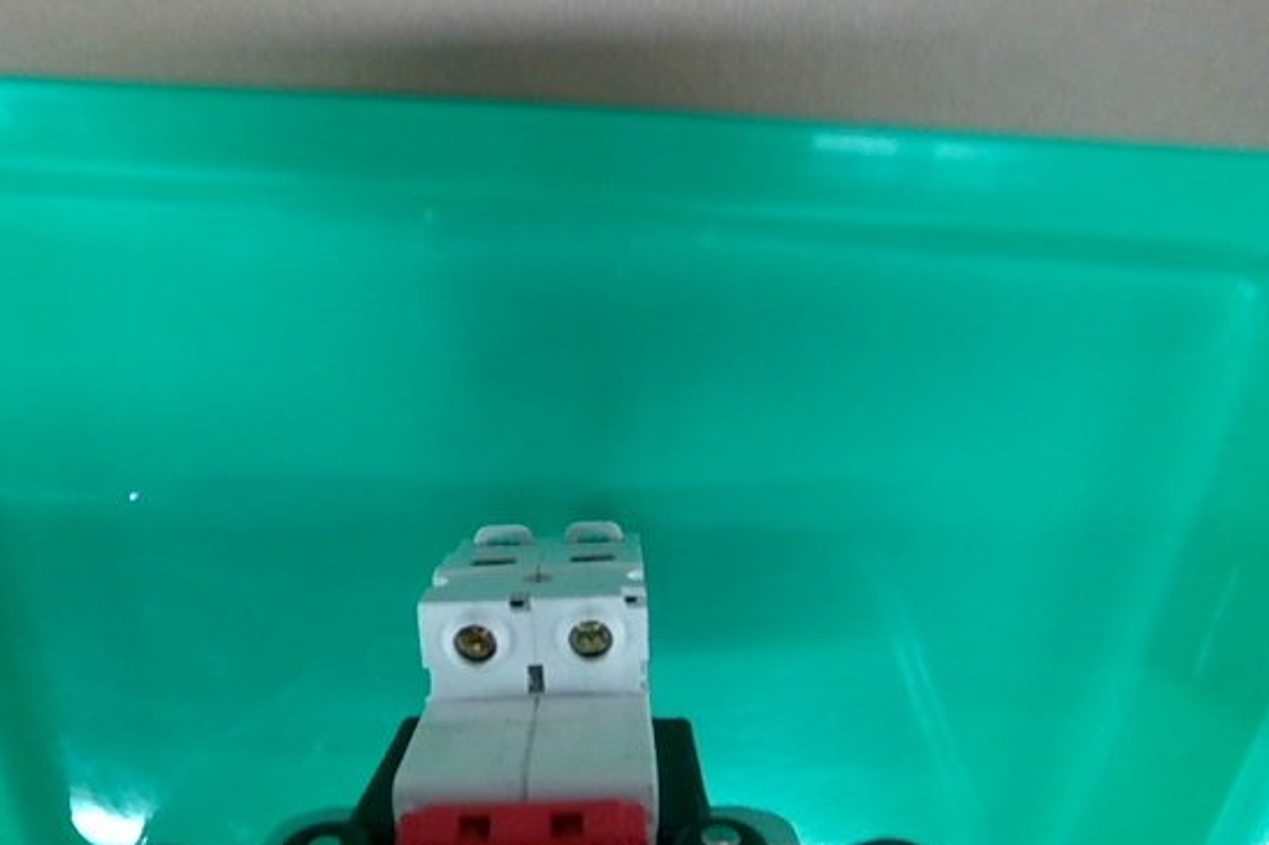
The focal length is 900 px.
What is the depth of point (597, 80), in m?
0.160
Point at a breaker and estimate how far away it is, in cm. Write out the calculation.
Position in the image: (523, 788)
Endpoints: (404, 756), (655, 756)
Apparent size = 655 - 404 = 251 px
True size ≈ 3.7 cm
Depth = focal length × true size / apparent size = 900 × 3.7 / 251 = 13.3 cm
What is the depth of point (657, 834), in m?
0.121
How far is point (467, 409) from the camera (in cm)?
18.8
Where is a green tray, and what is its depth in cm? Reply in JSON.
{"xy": [956, 421], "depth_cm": 18.3}
